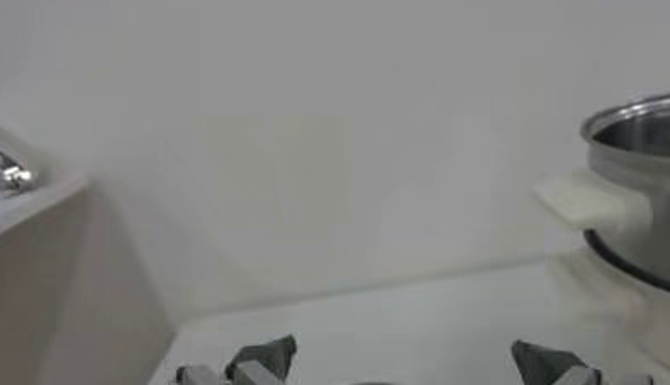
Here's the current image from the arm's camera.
What's the distance from my viewpoint to the surface at (448, 16)? 60.8 centimeters
between the surface at (514, 304) and the surface at (282, 180) which is further from camera the surface at (282, 180)
How far away from the viewer does the surface at (75, 77) sit? 66.2 centimeters
Give me the depth of the surface at (409, 70). 62.8 centimeters
If I'm looking through this camera, how far away is the surface at (41, 19)? 64.7 centimeters
If you stretched a string from the surface at (514, 304) straight to the surface at (409, 70), how long would it be? 28.4 centimeters
what depth is the surface at (180, 251) at 71.5 centimeters
Give the 3D distance separating the surface at (180, 251) and the surface at (41, 19). 30.2 centimeters
